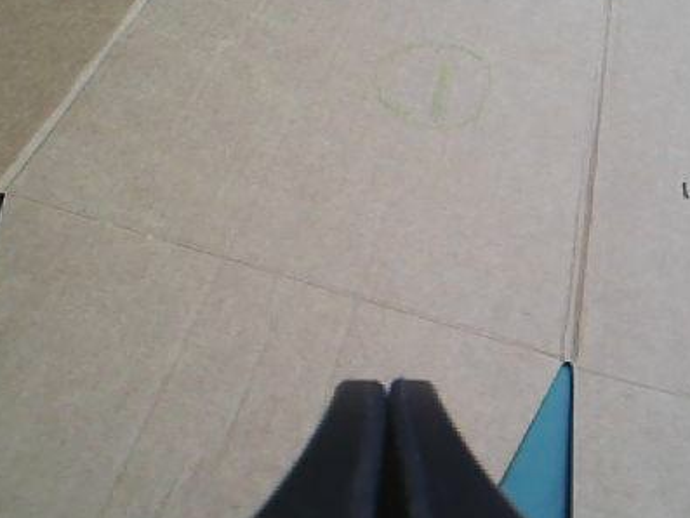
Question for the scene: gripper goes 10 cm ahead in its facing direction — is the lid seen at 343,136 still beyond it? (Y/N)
Y.
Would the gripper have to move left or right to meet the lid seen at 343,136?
Left.
